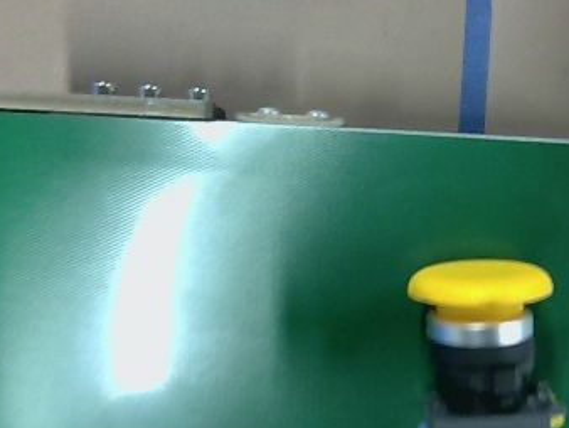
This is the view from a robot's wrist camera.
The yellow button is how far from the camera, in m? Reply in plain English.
Looks like 0.218m.
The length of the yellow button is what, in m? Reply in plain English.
close to 0.042m
